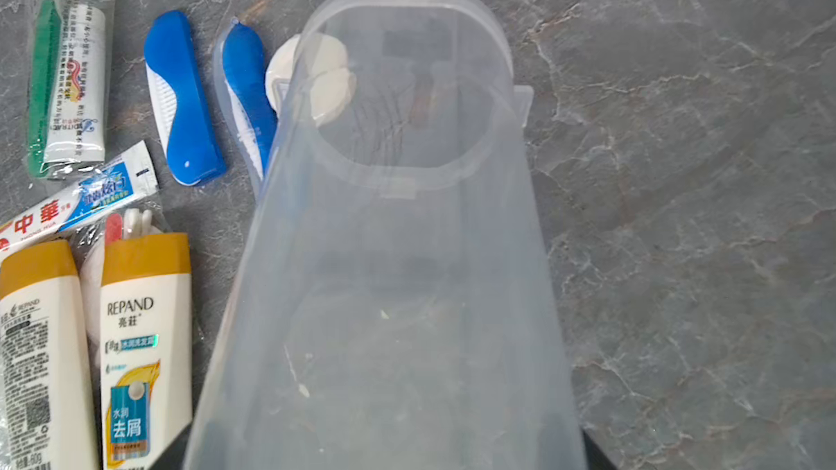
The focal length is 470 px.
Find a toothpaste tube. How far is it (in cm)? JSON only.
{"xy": [122, 184], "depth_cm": 24.7}
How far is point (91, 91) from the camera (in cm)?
25.0
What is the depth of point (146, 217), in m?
0.241
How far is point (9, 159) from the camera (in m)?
0.272
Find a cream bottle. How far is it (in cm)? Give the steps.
Position in the image: (43, 337)
Endpoints: (5, 397), (90, 389)
Span in pixels = sqrt((90 - 5)^2 + (397 - 389)^2) = 85 px
Actual span ≈ 3.8 cm
Distance from the camera = focal length * actual span / span in pixels = 470 * 3.8 / 85 = 21.0 cm
